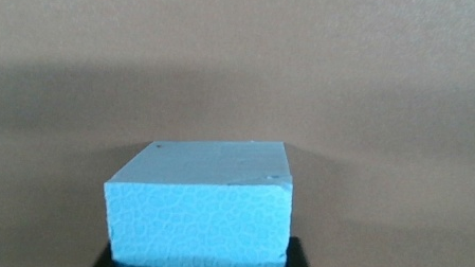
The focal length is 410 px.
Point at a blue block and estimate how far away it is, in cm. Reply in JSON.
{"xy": [200, 210], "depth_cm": 12.9}
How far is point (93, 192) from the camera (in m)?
0.19
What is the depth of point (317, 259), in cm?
18.4
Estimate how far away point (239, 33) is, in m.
0.18
